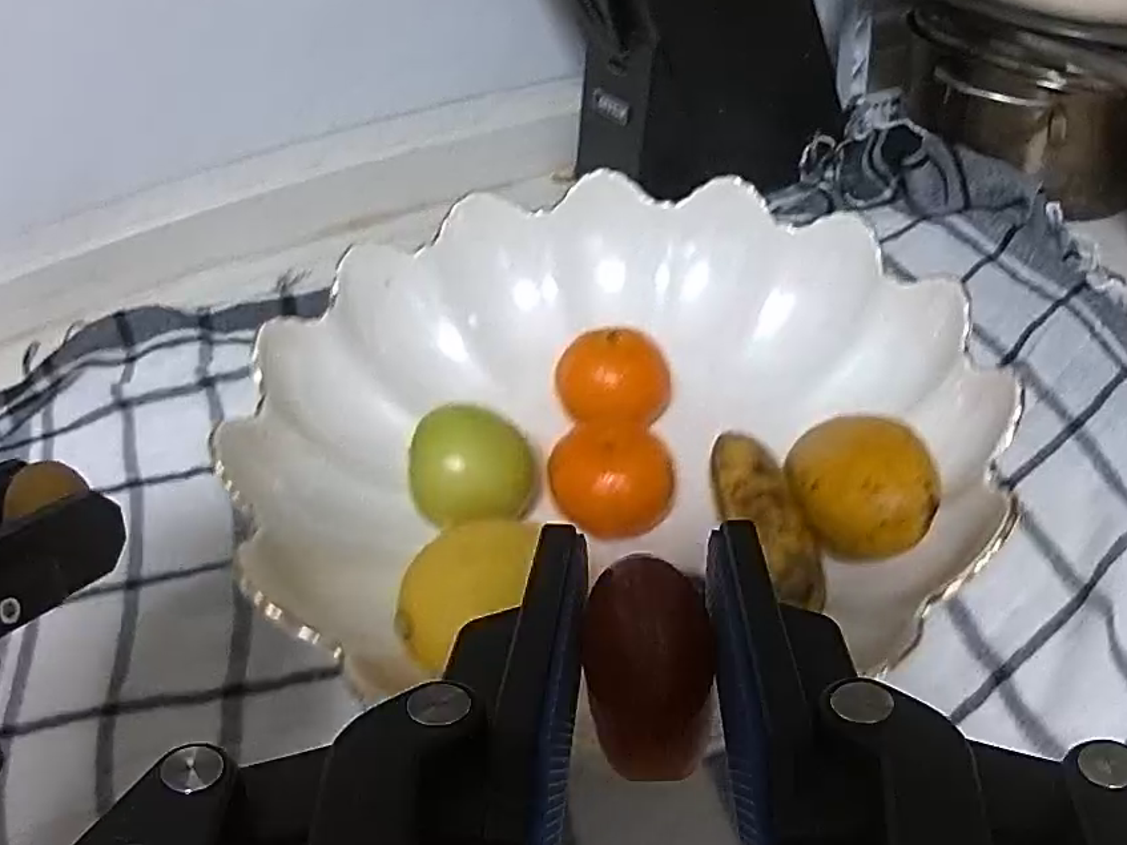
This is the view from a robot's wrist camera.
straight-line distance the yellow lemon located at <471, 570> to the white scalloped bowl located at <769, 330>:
19.7 cm
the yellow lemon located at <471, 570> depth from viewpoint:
22.1 cm
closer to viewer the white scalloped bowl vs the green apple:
the green apple
